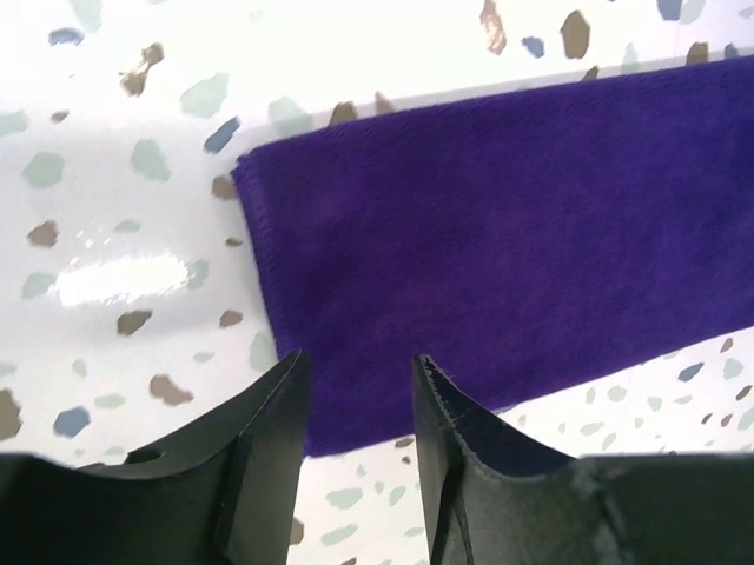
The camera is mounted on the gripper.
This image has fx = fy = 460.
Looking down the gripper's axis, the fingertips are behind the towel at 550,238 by 3 inches.
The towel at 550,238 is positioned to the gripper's right.
